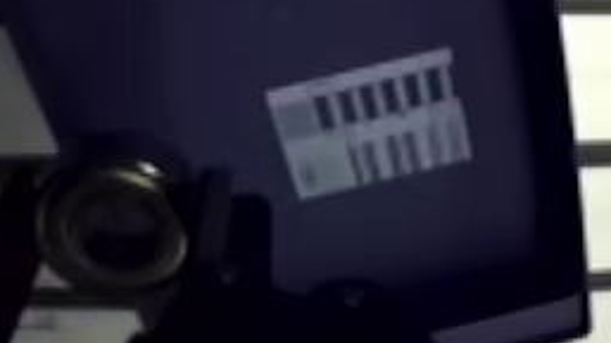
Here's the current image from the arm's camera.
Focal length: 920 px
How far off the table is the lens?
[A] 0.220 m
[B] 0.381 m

A

